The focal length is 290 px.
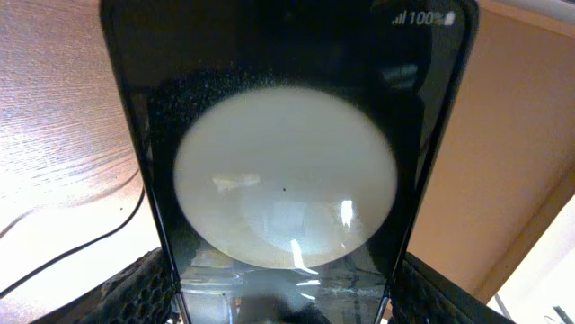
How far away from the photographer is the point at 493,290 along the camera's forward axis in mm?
745

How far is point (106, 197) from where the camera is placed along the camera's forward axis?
360mm

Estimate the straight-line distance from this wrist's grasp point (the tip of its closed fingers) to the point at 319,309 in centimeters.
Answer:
2.0

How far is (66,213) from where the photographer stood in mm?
306

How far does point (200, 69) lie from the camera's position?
6.3cm

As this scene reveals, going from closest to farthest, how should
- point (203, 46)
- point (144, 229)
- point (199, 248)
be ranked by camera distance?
point (203, 46) → point (199, 248) → point (144, 229)

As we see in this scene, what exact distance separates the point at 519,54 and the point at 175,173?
794 mm

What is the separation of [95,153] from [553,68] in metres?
0.849

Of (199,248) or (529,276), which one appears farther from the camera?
(529,276)

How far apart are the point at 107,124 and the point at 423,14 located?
0.337 m

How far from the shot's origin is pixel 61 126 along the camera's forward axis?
0.259 m

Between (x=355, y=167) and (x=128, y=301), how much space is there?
63 mm

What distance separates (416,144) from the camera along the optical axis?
7.0 centimetres

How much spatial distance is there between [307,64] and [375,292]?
7.4 cm

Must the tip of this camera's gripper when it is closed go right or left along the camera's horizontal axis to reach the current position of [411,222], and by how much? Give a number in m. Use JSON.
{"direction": "right", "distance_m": 0.035}

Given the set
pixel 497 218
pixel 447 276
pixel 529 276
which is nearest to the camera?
pixel 497 218

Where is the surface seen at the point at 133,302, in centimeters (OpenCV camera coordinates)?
(-3.8, 3.4, 7.0)

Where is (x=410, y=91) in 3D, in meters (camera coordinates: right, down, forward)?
(0.027, -0.016, 0.064)

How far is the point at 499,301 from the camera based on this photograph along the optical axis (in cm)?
246.9

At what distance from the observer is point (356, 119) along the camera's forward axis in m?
0.067

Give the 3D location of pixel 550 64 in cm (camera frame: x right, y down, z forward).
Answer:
(55.5, -20.8, 61.3)

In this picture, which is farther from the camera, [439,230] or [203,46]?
[439,230]

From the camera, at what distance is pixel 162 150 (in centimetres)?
7.2

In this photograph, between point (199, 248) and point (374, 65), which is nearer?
point (374, 65)

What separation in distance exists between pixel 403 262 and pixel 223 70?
74 millimetres

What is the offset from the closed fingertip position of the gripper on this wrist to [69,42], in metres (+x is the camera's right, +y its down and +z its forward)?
(-0.177, -0.131, 0.139)

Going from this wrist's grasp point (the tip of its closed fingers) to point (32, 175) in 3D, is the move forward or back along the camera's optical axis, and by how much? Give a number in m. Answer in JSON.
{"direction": "forward", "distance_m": 0.156}
